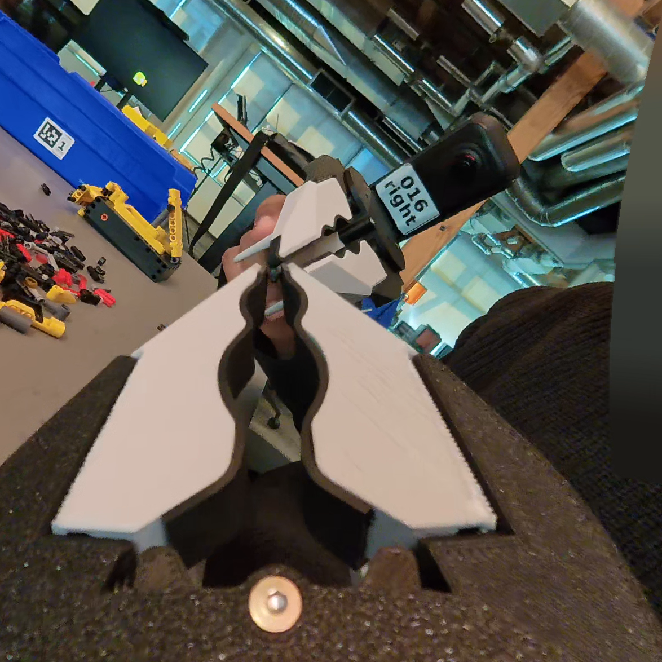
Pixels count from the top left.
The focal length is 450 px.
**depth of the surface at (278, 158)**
Approximately 5.9 ft.

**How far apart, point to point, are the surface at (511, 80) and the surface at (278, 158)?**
Approximately 7.3 ft.

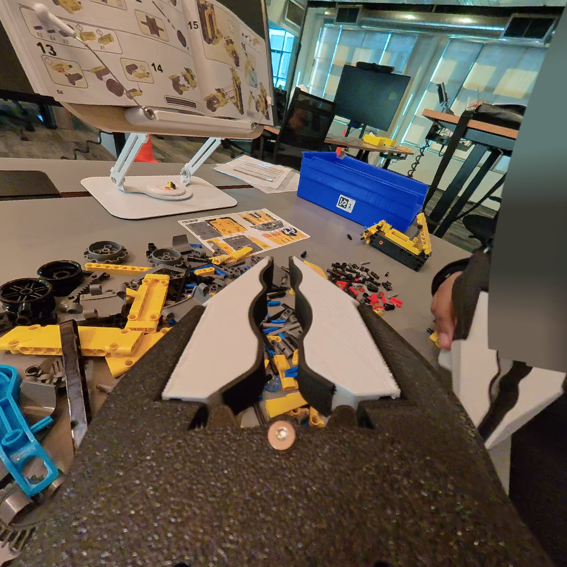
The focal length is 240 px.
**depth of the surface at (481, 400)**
Approximately 0.5 ft.

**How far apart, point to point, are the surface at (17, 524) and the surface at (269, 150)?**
Approximately 8.4 ft.

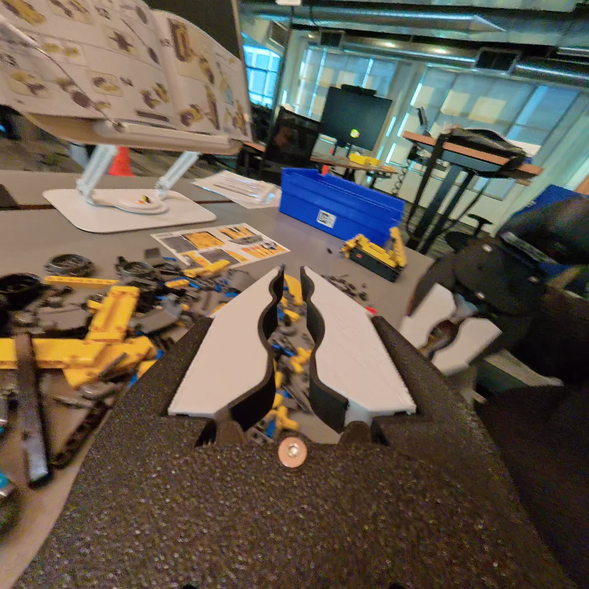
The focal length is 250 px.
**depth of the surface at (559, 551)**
Approximately 0.5 ft.

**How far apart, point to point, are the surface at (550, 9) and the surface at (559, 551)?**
Approximately 17.7 ft.

